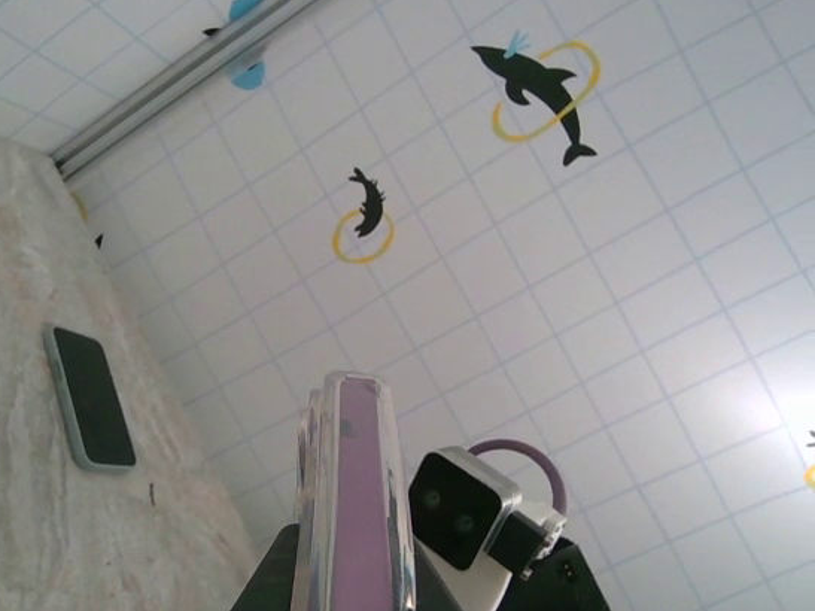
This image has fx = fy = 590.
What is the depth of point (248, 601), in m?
0.07
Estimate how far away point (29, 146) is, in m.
0.73
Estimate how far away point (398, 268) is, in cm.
73.3
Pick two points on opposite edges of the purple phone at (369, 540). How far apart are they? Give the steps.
True span ~ 1.6 cm
Endpoints: (300, 539), (411, 541)
Apparent span = sqrt((411 - 300)**2 + (541 - 539)**2) = 111 px
